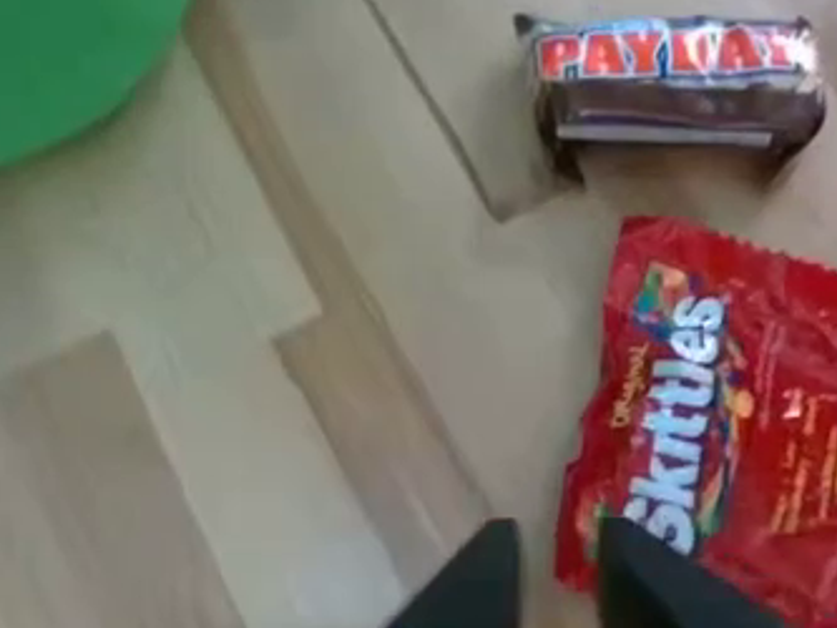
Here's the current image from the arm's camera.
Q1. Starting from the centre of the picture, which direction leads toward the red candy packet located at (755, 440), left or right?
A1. right

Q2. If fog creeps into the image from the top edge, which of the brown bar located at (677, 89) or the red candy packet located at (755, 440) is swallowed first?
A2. the brown bar

